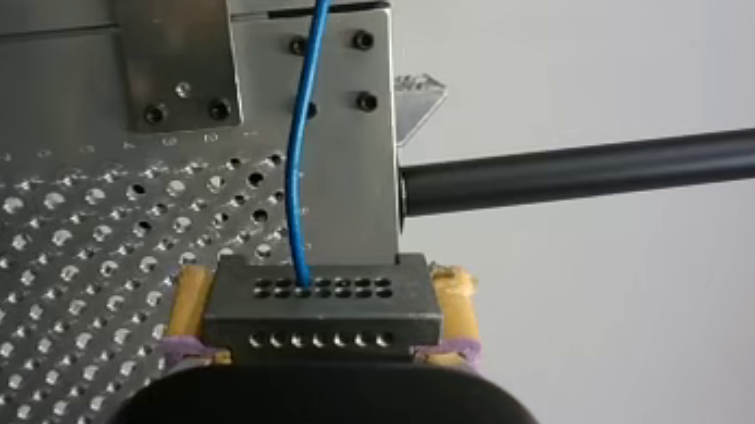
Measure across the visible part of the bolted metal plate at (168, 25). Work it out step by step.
True size ≈ 5.2 cm
Edges: (117, 28), (230, 13)
Size in pixels = √((230 - 117)² + (28 - 13)²) = 114 px
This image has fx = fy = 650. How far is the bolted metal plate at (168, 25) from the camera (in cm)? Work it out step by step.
Distance from the camera = focal length · true size / size in pixels = 650 · 5.2 / 114 = 29.6 cm
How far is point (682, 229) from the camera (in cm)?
60.8
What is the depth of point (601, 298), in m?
0.63
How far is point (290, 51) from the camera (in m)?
0.31
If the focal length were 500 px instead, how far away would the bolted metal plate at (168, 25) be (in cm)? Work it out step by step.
Distance from the camera = focal length · true size / size in pixels = 500 · 5.2 / 114 = 22.8 cm
